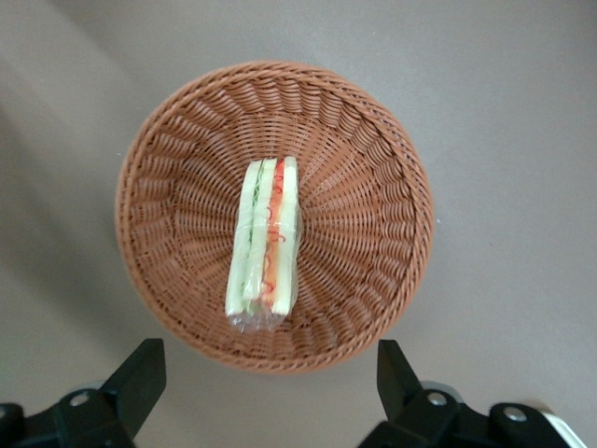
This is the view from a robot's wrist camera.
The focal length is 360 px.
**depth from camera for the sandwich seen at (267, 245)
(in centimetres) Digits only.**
29.2

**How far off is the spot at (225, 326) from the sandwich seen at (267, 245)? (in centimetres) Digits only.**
13.7

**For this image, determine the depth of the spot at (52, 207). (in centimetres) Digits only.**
39.6

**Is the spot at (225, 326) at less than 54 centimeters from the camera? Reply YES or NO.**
YES.

